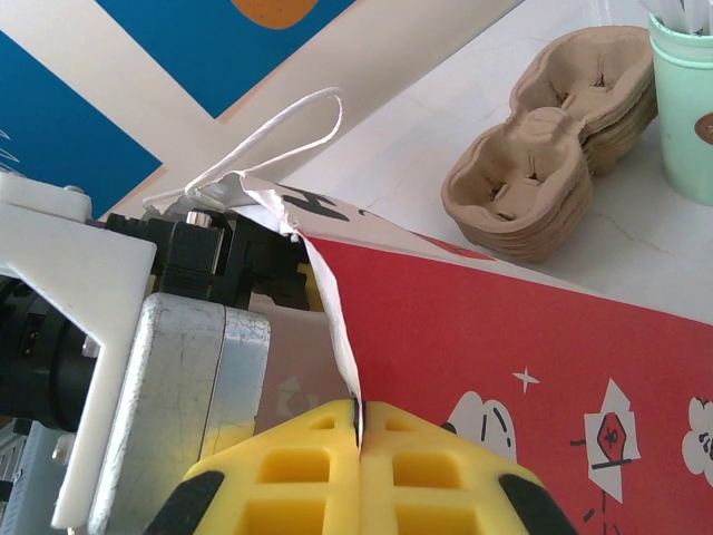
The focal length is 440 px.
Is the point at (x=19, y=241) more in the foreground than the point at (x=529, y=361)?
Yes

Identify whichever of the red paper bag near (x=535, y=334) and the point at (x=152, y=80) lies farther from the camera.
point at (x=152, y=80)

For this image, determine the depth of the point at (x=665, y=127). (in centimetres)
33.1

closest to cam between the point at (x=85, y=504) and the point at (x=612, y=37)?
point at (x=85, y=504)

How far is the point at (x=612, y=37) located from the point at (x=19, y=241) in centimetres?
44.8

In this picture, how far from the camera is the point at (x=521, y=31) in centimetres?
61.3

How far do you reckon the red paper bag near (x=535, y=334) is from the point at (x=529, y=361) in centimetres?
0.9

